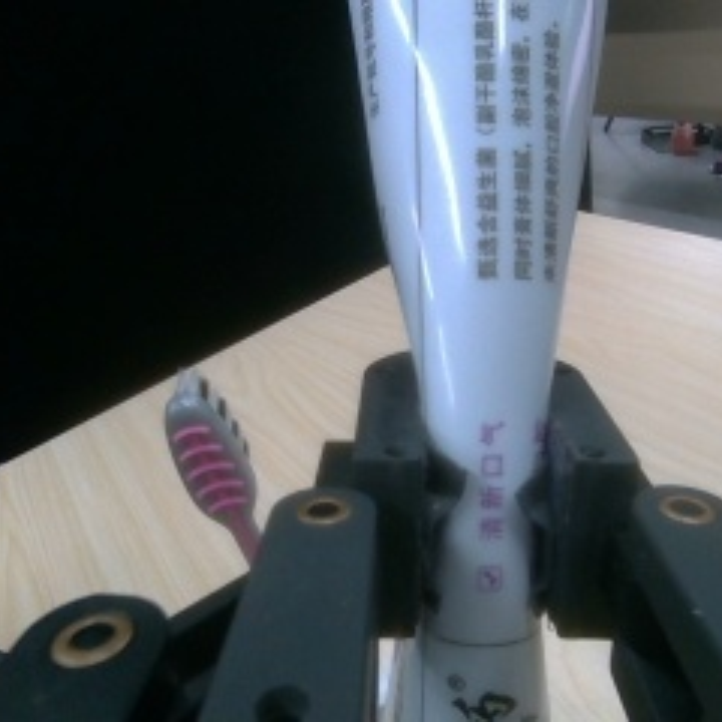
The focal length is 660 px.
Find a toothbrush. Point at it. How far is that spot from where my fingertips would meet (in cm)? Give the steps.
Where the fingertips would meet: at (456, 399), depth: about 11.2 cm
Toothbrush: at (206, 437), depth: about 12.6 cm
Ahead = object depth - fingertip depth = 12.6 - 11.2 = 1.4 cm
Right of the fingertips: about -4.7 cm
Down from the fingertips: about 0.8 cm
Distance = sqrt(ahead^2 + right^2 + down^2) = sqrt(1.4^2 + (-4.7)^2 + 0.8^2) = 5.0 cm
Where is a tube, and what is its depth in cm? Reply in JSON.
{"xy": [473, 67], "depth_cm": 7.4}
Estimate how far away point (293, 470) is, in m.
0.39
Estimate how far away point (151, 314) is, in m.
0.57
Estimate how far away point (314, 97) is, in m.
0.59
